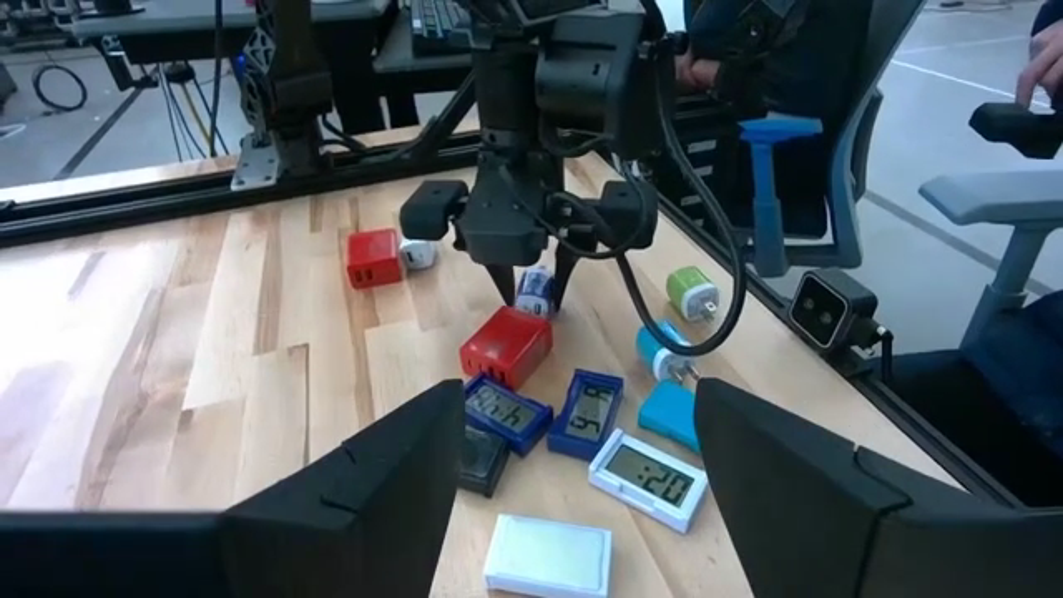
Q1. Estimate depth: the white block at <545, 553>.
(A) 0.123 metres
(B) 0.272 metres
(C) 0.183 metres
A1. (B) 0.272 metres

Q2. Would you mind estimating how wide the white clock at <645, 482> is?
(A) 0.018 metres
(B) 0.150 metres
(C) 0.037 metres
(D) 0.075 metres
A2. (C) 0.037 metres

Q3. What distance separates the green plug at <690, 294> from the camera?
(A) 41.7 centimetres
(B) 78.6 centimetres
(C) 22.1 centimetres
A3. (A) 41.7 centimetres

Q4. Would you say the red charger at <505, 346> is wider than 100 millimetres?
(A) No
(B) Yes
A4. (A) No

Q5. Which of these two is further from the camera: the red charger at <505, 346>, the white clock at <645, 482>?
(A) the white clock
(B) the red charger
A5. (B) the red charger

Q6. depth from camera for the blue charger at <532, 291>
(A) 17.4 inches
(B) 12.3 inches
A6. (A) 17.4 inches

